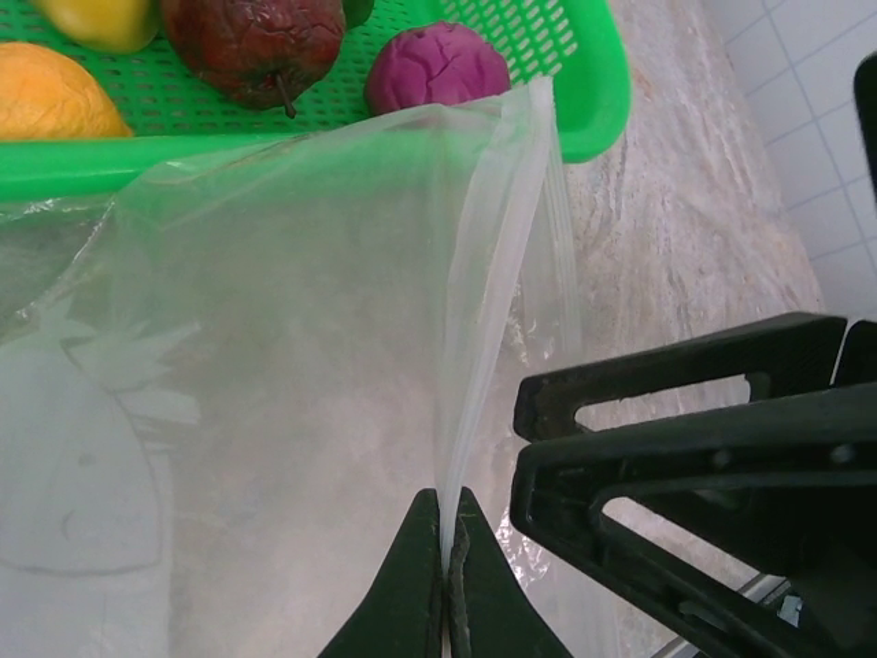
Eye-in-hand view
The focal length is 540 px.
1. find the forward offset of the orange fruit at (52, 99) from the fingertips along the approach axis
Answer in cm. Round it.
12 centimetres
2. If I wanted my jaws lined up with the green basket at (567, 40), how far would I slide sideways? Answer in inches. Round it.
3 inches right
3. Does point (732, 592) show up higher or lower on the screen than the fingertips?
Lower
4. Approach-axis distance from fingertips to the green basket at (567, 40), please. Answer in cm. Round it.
26 centimetres
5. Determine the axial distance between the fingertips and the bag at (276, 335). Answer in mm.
150 millimetres
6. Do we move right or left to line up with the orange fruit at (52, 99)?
Left
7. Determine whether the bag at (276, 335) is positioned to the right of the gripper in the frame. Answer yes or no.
No
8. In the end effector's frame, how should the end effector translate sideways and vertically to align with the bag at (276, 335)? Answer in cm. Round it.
8 centimetres left and 4 centimetres down
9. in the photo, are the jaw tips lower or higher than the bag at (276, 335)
Lower
